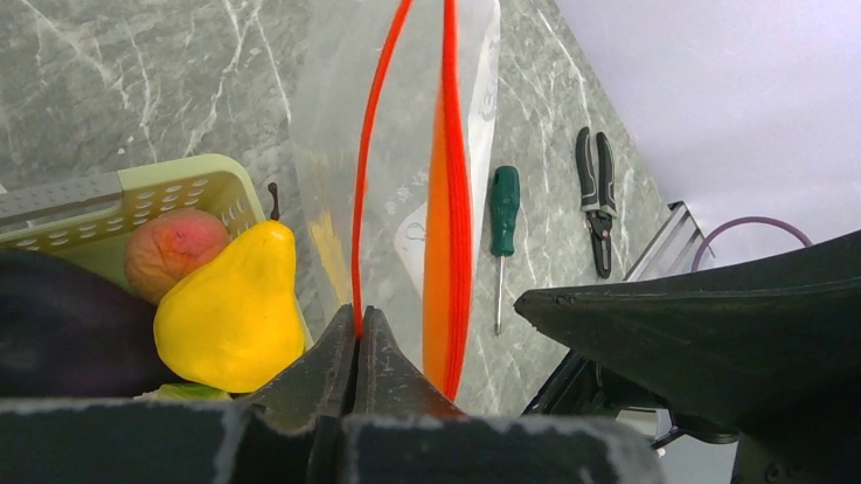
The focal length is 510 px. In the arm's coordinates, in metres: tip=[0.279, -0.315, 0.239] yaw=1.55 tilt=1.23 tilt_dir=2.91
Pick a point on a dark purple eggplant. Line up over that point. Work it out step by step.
Dark purple eggplant: pixel (34, 331)
Going straight down, the gripper lands at: (255, 348)
Offset right in the picture ≈ -0.091 m
Offset up in the picture ≈ 0.005 m
Picture right, in the arm's axes = (cos(yaw), sin(yaw)) = (cos(1.55), sin(1.55)) = (0.021, 1.000)
Picture up, in the arm's axes = (-sin(yaw), cos(yaw)) = (-1.000, 0.021)
Move = offset right · picture right + offset up · picture up = -0.091 · (0.021, 1.000) + 0.005 · (-1.000, 0.021) = (-0.007, -0.091) m
New position = tip + move = (0.279, -0.315) + (-0.007, -0.091) = (0.272, -0.406) m
Length of the move = √((-0.007)² + (-0.091)²) = 0.091 m
Lined up to begin with (within 0.02 m)? 0.091 ≥ 0.02, so no
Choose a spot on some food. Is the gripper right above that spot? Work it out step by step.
Food: pixel (227, 327)
Going straight down, the gripper lands at: (255, 348)
Offset right in the picture ≈ -0.014 m
Offset up in the picture ≈ 0.009 m
Picture right, in the arm's axes = (cos(yaw), sin(yaw)) = (cos(1.55), sin(1.55)) = (0.021, 1.000)
Picture up, in the arm's axes = (-sin(yaw), cos(yaw)) = (-1.000, 0.021)
Move = offset right · picture right + offset up · picture up = -0.014 · (0.021, 1.000) + 0.009 · (-1.000, 0.021) = (-0.009, -0.014) m
New position = tip + move = (0.279, -0.315) + (-0.009, -0.014) = (0.270, -0.329) m
Length of the move = √((-0.009)² + (-0.014)²) = 0.017 m
Lined up (within 0.02 m)? 0.017 < 0.02, so yes
